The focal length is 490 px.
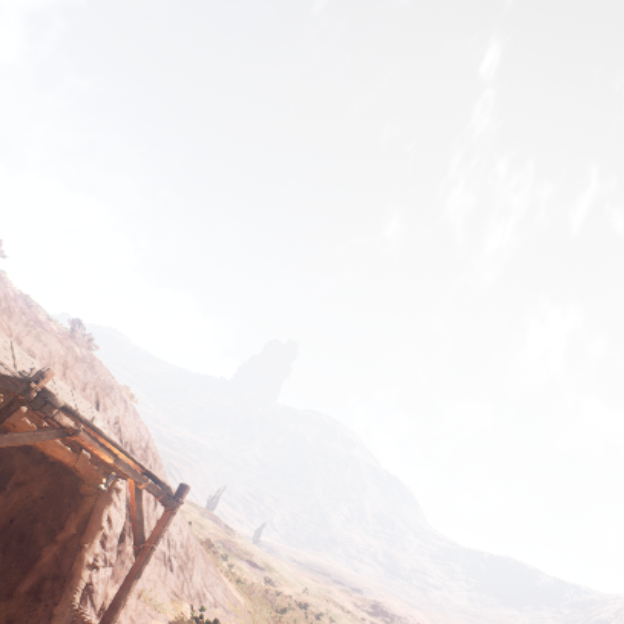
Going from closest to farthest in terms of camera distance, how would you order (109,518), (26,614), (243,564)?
1. (26,614)
2. (109,518)
3. (243,564)

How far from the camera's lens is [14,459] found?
611 inches

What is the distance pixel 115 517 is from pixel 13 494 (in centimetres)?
266

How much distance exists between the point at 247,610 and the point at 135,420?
7925 millimetres

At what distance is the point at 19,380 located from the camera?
10.4m

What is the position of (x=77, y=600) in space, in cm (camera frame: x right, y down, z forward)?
(-532, 679, 1179)

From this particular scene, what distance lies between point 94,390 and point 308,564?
67.3 metres

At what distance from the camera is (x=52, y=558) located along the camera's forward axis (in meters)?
12.8

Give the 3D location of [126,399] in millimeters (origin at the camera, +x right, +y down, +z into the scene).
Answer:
(-6126, 3129, 17639)

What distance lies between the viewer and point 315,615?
32.8 m

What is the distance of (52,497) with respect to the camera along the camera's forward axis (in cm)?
1453

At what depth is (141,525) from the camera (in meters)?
12.1

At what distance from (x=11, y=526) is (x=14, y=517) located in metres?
0.97

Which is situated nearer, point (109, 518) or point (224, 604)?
point (109, 518)

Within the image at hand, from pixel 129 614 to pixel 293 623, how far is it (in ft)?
56.7

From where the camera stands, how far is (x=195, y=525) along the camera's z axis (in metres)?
48.9

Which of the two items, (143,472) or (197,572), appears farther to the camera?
(197,572)

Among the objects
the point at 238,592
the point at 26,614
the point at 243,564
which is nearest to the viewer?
the point at 26,614

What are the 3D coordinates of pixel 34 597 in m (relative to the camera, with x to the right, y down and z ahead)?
(-6.62, 7.06, 12.53)

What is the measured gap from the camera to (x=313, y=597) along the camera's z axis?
4193 cm

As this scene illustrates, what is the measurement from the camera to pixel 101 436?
11.2 metres

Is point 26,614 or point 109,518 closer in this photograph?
point 26,614

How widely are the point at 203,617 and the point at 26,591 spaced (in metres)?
4.38
